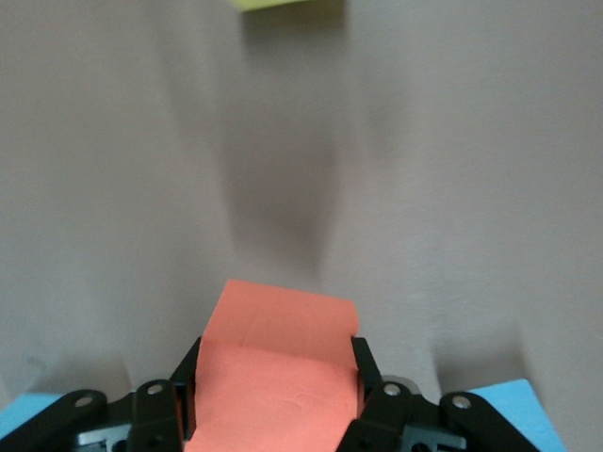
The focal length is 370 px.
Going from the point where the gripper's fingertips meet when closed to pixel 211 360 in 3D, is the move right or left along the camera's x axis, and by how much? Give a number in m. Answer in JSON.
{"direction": "left", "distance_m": 0.021}

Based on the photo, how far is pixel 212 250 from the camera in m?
0.268

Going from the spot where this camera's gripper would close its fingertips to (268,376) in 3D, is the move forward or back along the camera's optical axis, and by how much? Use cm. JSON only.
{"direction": "back", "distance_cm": 4.0}

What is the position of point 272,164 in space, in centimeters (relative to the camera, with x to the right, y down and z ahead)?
(-2.1, -4.3, 24.0)

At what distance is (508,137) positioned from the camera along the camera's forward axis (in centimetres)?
21.0

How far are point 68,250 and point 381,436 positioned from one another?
29.6 cm

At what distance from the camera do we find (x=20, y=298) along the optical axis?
1.047 ft

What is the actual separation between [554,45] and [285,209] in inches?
7.00

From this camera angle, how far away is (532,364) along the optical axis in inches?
9.82

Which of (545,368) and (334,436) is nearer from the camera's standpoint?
(334,436)

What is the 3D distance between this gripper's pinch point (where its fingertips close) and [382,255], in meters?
0.112

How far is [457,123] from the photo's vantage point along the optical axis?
21.2cm

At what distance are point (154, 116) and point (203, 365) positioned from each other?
18.6 centimetres

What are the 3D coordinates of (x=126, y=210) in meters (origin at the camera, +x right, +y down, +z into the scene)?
(-0.133, -0.015, 0.271)

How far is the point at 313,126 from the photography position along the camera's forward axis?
0.748 ft

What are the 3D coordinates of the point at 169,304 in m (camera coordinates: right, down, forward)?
(-0.108, 0.059, 0.290)

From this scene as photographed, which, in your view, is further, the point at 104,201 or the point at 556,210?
the point at 104,201

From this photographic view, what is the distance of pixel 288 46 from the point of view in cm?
21.7

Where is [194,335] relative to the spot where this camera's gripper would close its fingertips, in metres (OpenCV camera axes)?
(-0.079, 0.023, 0.131)

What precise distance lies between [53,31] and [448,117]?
262 millimetres

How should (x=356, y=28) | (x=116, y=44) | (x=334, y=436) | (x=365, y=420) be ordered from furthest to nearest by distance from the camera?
(x=116, y=44)
(x=356, y=28)
(x=334, y=436)
(x=365, y=420)

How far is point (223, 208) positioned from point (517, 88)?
19.5 cm

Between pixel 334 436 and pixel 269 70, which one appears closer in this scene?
pixel 334 436

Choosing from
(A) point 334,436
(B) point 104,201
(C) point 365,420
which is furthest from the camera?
(B) point 104,201

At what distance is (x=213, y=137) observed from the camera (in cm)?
24.3

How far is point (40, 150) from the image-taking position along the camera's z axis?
0.886 feet

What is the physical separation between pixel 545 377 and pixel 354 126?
21.6 centimetres
